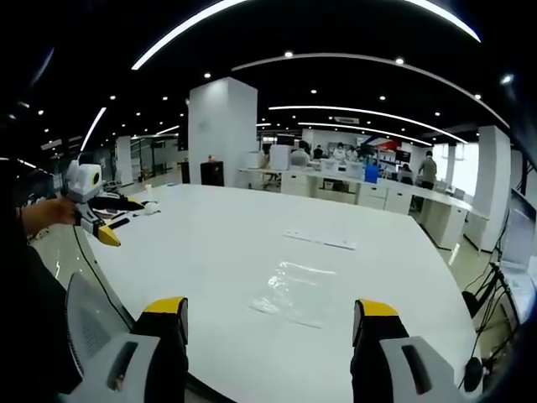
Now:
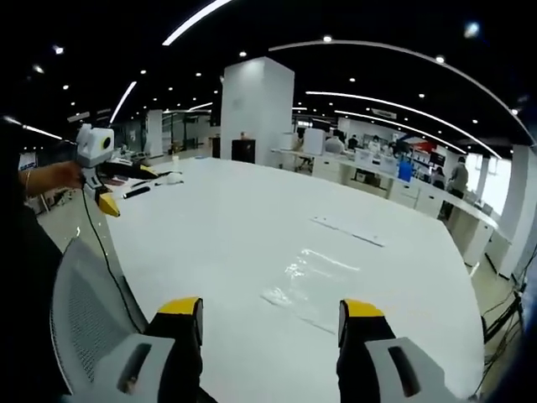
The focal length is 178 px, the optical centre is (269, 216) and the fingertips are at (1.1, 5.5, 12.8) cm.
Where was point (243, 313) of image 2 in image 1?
[237, 323]
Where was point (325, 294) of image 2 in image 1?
[308, 298]
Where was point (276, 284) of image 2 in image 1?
[261, 294]
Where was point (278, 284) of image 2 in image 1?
[264, 294]
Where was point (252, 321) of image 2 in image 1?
[246, 329]
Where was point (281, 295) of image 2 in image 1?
[267, 303]
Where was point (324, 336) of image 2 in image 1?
[314, 333]
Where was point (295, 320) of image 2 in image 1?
[285, 323]
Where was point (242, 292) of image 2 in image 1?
[232, 306]
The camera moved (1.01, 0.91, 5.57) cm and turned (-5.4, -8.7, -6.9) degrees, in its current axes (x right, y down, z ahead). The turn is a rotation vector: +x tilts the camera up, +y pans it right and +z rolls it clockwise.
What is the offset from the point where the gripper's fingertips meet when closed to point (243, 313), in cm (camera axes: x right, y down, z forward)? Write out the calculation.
Same point in image 1: (237, 323)
Lens distortion: too large to triangulate
Depth: about 28.7 cm
Right of the camera: about -4.6 cm
Down from the camera: about 17.7 cm
From the fingertips = (right, down, depth) - fingertips = (-4.6, 17.7, 28.7) - (1.1, 5.5, 12.8) = (-5.7, 12.2, 15.9) cm
Is that point where the fingertips would close? no
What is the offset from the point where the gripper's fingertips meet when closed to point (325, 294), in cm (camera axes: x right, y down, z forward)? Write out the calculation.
Same point in image 1: (308, 298)
Lens distortion: small
Corrected for the turn = (308, 298) rotated by (5.4, 8.7, 6.9) degrees = (326, 287)
Shift in y = 287 - 294 = -7 px, too small to triangulate
Depth: about 33.6 cm
Right of the camera: about 12.0 cm
Down from the camera: about 16.4 cm
From the fingertips = (right, down, depth) - fingertips = (12.0, 16.4, 33.6) - (1.1, 5.5, 12.8) = (10.9, 10.9, 20.8) cm
Is that point where the fingertips would close? no
